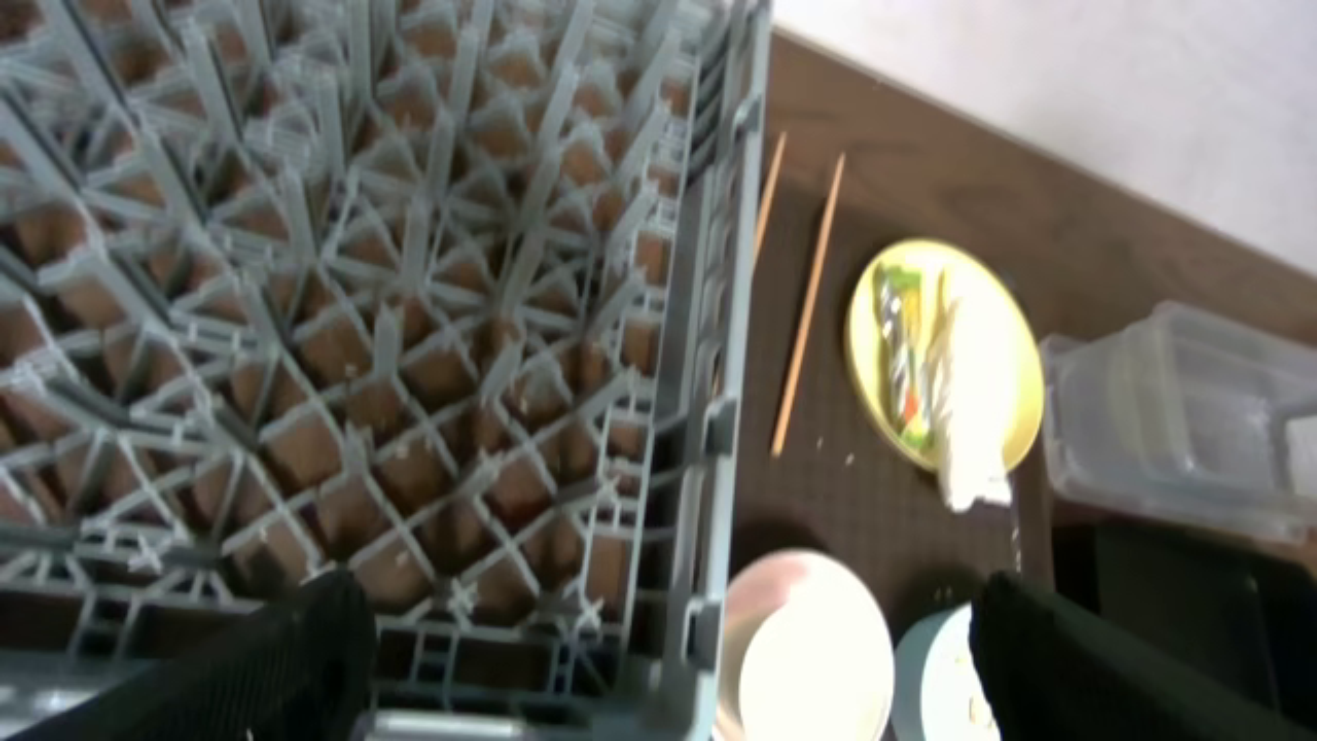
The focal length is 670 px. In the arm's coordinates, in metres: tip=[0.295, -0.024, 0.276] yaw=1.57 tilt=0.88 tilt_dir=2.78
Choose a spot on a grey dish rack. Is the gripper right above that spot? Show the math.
Grey dish rack: pixel (377, 215)
Spot straight below the gripper: (445, 609)
Error right in the image: about -0.059 m
Error up in the image: about 0.203 m
Image right, in the arm's axes = (cos(yaw), sin(yaw)) = (cos(1.57), sin(1.57)) = (0.001, 1.000)
Image up, in the arm's axes = (-sin(yaw), cos(yaw)) = (-1.000, 0.001)
Move = error right * image right + error up * image up = -0.059 * (0.001, 1.000) + 0.203 * (-1.000, 0.001) = (-0.203, -0.059) m
Target = tip + move = (0.295, -0.024) + (-0.203, -0.059) = (0.092, -0.083) m
Distance to move = sqrt((-0.203)^2 + (-0.059)^2) = 0.211 m
Lined up (within 0.02 m)? 0.211 >= 0.02, so no
